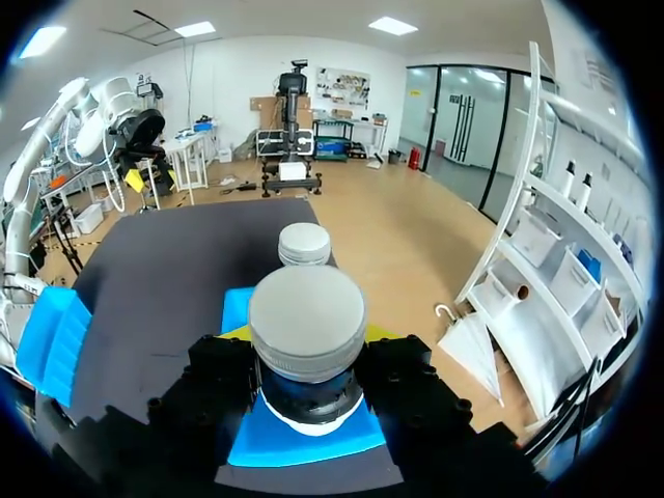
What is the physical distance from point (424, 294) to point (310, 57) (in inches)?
163.03

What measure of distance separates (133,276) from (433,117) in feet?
14.46

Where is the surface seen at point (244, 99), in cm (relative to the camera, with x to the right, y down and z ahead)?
(-134.1, -256.5, 313.7)

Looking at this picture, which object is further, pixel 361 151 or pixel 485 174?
pixel 361 151

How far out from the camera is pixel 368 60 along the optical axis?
10.183 feet

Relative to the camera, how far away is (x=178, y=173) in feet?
7.67

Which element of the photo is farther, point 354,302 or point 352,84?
point 352,84

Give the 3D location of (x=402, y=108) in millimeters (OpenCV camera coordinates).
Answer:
(1764, -2881, 3823)

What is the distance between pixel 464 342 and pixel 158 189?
11.079ft

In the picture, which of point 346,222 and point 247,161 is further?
point 247,161

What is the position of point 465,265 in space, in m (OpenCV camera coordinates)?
(1.322, 0.203, 1.672)

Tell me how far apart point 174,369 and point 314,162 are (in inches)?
145.89

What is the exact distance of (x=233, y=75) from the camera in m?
2.81

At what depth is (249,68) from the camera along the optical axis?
2.82m

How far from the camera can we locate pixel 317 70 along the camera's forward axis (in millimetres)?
3124

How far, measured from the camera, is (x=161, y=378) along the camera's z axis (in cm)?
21.0

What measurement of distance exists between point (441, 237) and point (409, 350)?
7.482 ft

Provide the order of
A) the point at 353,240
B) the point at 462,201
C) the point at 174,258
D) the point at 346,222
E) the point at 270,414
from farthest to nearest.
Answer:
the point at 462,201 > the point at 346,222 > the point at 353,240 > the point at 174,258 > the point at 270,414

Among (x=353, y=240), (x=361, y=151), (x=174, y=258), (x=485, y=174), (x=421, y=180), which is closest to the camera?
(x=174, y=258)

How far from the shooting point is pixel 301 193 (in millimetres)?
2519

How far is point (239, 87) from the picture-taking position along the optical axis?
2.98 m

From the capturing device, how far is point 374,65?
3188 mm

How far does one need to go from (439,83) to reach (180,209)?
432.1 cm
